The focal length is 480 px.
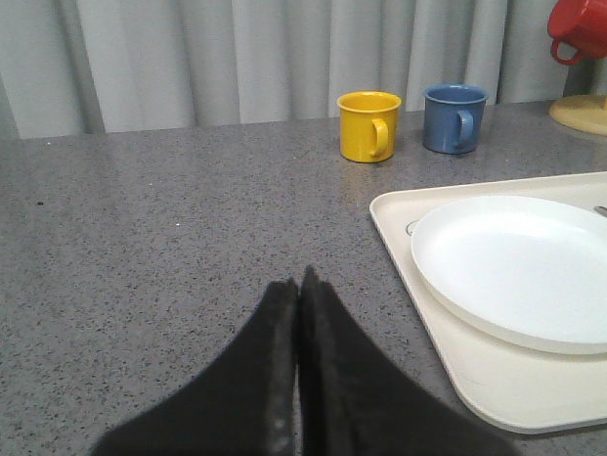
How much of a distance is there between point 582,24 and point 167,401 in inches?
27.67

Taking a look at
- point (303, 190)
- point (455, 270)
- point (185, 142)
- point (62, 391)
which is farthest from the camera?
point (185, 142)

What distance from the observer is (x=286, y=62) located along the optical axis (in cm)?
70.5

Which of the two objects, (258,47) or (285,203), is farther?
(258,47)

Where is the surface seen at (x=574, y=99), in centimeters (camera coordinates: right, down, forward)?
(42.6, -20.3, 75.4)

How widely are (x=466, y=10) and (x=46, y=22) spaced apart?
0.593 metres

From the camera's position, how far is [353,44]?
70.2cm

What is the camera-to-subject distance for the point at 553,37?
2.074 ft

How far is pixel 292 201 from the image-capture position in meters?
0.515

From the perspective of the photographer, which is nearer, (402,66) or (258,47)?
(258,47)

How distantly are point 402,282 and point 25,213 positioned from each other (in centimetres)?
39.6

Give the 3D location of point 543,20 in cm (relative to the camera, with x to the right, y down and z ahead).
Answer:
(35.9, -31.1, 71.1)

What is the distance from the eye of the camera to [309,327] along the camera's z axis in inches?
3.90

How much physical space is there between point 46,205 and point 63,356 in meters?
0.248

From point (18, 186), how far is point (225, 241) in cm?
29.3

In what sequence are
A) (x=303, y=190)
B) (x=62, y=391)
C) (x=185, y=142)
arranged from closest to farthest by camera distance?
(x=62, y=391) → (x=303, y=190) → (x=185, y=142)

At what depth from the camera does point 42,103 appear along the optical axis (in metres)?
0.684

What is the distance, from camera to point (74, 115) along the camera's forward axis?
0.703 m

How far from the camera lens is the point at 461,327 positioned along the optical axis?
0.344 meters

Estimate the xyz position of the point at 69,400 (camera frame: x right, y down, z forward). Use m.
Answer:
(-0.144, 0.106, 0.303)

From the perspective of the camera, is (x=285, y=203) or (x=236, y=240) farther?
(x=285, y=203)

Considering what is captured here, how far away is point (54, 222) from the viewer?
49.2 centimetres

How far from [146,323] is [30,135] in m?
0.492
